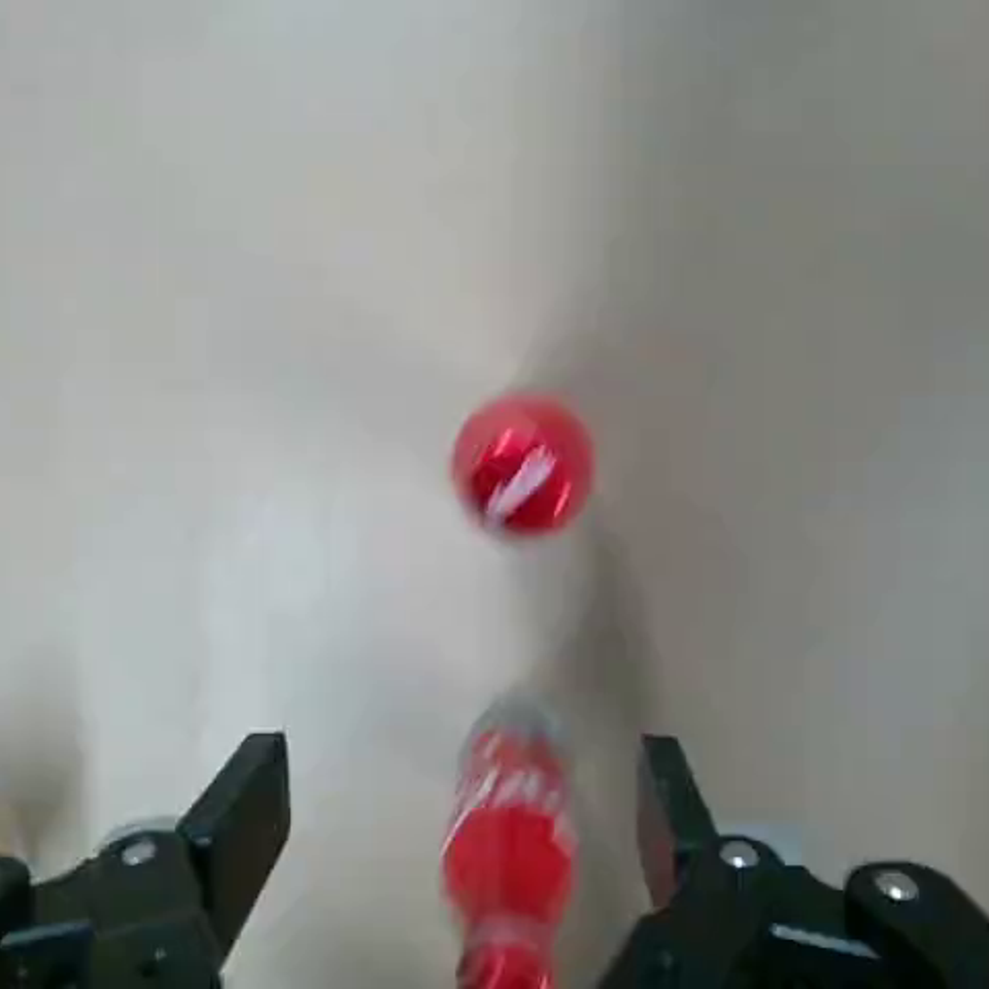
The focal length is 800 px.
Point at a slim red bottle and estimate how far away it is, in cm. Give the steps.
Pixel: (507, 856)
Opposite edges: (446, 844), (573, 844)
Apparent span = 573 - 446 = 127 px
Actual span ~ 4.6 cm
Distance from the camera = focal length * actual span / apparent span = 800 * 4.6 / 127 = 29.0 cm
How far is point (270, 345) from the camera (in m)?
0.387
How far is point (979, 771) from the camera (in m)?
0.399
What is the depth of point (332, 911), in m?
0.421
